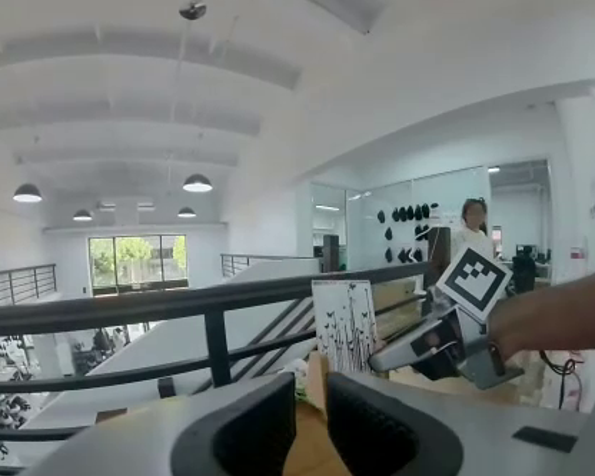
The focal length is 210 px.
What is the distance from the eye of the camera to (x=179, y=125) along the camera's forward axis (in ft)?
12.328

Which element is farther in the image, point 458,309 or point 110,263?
point 110,263

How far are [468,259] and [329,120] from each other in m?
2.827

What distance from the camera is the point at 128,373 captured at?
466mm

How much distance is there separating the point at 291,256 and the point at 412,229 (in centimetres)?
224.7

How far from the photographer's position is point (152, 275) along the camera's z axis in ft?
19.673

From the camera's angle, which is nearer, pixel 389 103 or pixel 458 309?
pixel 458 309

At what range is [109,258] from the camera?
17.386 feet

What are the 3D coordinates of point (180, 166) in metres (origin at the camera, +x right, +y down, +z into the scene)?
(-2.945, -1.871, 5.150)

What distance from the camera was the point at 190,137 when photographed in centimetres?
430.3

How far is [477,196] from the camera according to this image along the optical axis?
267.8 cm

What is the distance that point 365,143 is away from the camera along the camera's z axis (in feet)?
7.002

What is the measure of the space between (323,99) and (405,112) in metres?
1.309

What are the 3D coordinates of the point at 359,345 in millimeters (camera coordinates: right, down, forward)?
(79, 136, 247)

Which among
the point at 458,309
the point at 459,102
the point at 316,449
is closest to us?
the point at 458,309

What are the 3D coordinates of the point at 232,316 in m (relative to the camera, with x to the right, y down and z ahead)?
(-0.658, 0.774, 2.025)

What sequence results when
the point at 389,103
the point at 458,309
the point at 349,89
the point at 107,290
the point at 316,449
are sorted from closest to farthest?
1. the point at 458,309
2. the point at 316,449
3. the point at 389,103
4. the point at 349,89
5. the point at 107,290

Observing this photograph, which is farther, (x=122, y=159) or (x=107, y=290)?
(x=107, y=290)

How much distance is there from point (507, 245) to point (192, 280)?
922.5 centimetres

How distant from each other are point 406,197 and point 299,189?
1.963m

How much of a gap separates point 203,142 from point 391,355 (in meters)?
5.414

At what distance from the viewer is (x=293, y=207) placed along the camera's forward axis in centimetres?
367.5

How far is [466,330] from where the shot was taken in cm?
17.5
